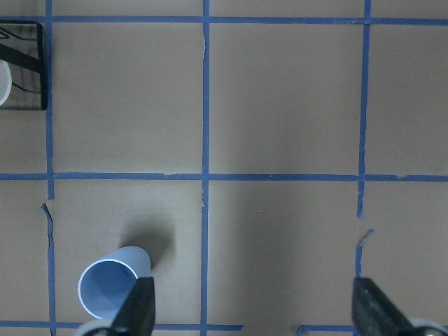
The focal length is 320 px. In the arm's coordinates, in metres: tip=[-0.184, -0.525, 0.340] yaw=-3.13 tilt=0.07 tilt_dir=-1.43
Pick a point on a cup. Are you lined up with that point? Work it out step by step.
Cup: pixel (106, 283)
Where the gripper would land: (236, 196)
Gap right in the picture ≈ -0.186 m
Gap up in the picture ≈ -0.117 m
Picture right, in the arm's axes = (cos(yaw), sin(yaw)) = (cos(-3.13), sin(-3.13)) = (-1.000, -0.012)
Picture up, in the arm's axes = (-sin(yaw), cos(yaw)) = (0.012, -1.000)
Move = gap right · picture right + gap up · picture up = -0.186 · (-1.000, -0.012) + (-0.117) · (0.012, -1.000) = (0.185, 0.119) m
Target = tip + move = (-0.184, -0.525) + (0.185, 0.119) = (0.001, -0.406) m
Length of the move = √(0.185² + 0.119²) = 0.220 m
Lined up (within 0.02 m)? 0.220 ≥ 0.02, so no
